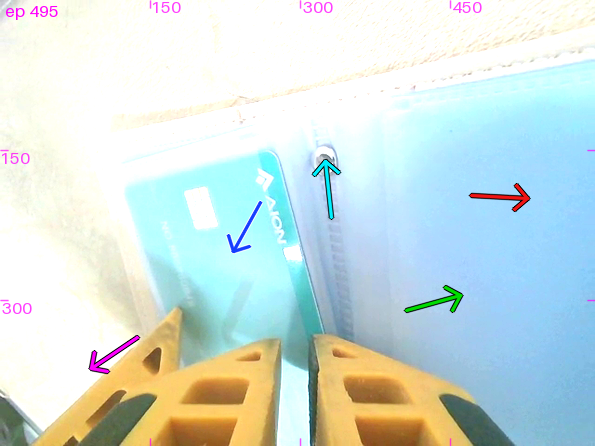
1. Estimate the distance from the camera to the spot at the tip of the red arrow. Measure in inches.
2.6 inches.
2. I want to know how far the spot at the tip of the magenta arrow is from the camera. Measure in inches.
7.4 inches.
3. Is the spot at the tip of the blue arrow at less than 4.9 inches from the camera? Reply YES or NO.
YES.
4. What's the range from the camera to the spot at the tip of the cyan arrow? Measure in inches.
3.3 inches.
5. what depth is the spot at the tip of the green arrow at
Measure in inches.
3.0 inches.
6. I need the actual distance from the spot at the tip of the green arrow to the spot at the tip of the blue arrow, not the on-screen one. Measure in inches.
2.2 inches.
